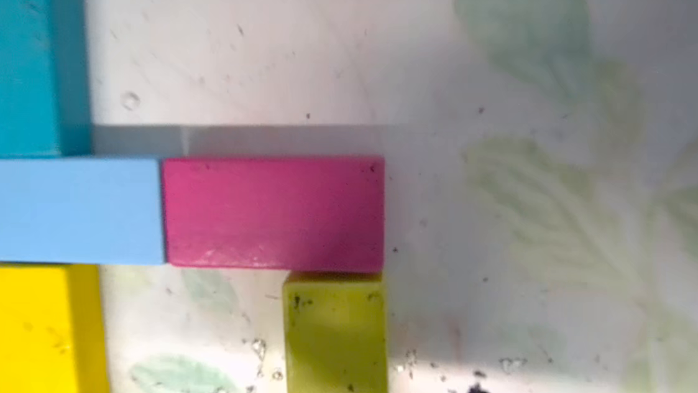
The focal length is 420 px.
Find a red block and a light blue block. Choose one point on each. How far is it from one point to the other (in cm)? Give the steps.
Red block: pixel (264, 213), depth ≈ 11.2 cm
Light blue block: pixel (65, 211), depth ≈ 11.7 cm
Gap in the image plane ≈ 5.6 cm
Depth gap = 11.7 - 11.2 = 0.5 cm
Distance = √(gap in the image plane² + depth gap²) = √(5.6² + 0.5²) = 5.6 cm
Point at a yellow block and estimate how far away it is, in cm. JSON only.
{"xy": [40, 301], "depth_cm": 12.2}
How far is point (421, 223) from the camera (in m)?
0.121
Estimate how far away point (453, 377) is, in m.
0.125
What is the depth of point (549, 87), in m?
0.114
